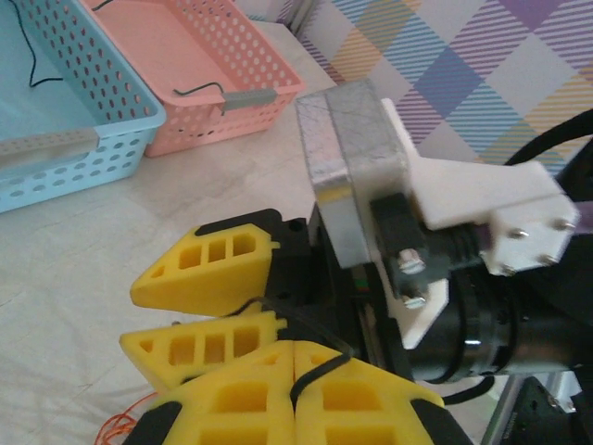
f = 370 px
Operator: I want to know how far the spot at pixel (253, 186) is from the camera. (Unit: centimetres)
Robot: 42.3 cm
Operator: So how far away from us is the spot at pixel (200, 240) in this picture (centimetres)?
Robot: 15.5 cm
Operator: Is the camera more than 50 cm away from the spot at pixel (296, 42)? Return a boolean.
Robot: true
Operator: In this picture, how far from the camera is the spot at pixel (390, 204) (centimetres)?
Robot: 8.4 cm
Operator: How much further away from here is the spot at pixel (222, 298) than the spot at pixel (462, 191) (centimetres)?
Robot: 7.5 cm
